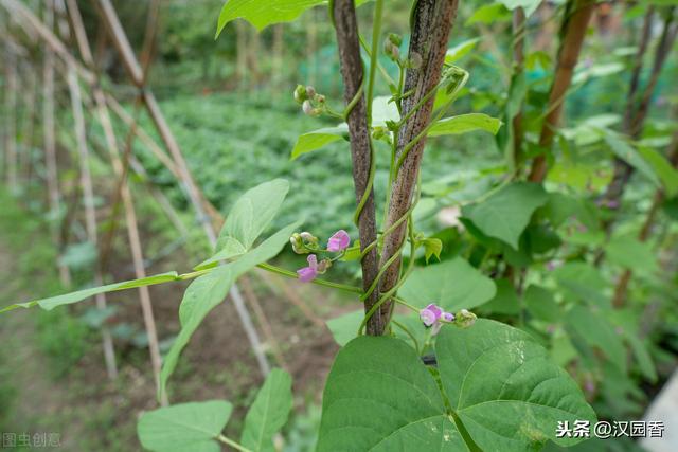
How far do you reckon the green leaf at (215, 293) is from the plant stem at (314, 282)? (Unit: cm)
8 cm
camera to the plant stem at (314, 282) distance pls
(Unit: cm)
26 cm
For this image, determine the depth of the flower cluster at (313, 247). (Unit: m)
0.26 m
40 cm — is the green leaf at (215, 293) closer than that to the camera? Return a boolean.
True
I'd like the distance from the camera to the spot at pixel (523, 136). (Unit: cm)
46 cm
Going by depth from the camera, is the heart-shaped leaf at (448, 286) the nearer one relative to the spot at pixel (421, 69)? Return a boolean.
False
